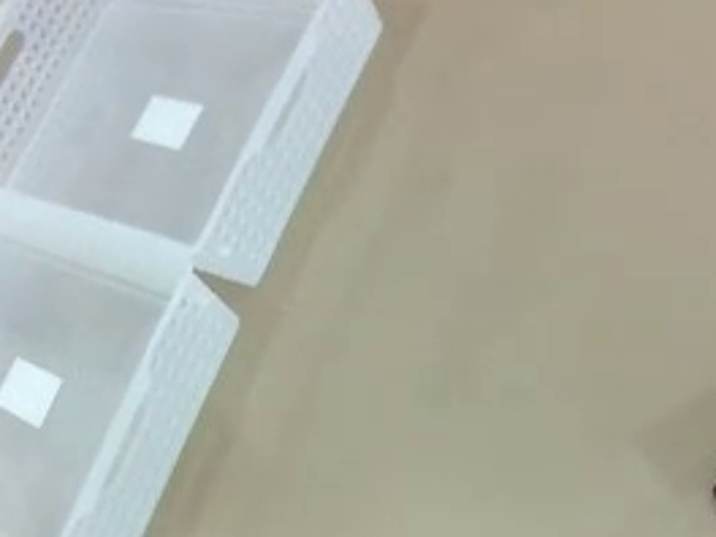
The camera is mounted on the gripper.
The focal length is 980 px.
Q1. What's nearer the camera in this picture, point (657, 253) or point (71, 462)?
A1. It looks like point (657, 253) is nearer.

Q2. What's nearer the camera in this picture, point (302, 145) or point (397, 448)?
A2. It looks like point (397, 448) is nearer.

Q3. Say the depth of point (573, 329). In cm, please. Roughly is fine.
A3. That's 49 centimeters.

